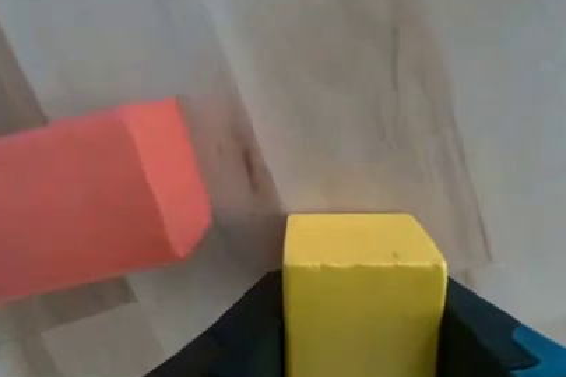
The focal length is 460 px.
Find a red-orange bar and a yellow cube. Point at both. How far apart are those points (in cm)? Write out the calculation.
Red-orange bar: at (20, 218), depth: about 7.9 cm
Yellow cube: at (364, 302), depth: about 8.3 cm
Difference in the image plane: about 6.3 cm
Depth difference = 8.3 - 7.9 = 0.4 cm
Total distance = sqrt(difference in the image plane^2 + depth difference^2) = sqrt(6.3^2 + 0.4^2) = 6.3 cm
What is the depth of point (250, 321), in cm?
7.8
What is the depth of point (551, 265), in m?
0.11
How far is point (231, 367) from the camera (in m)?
0.06
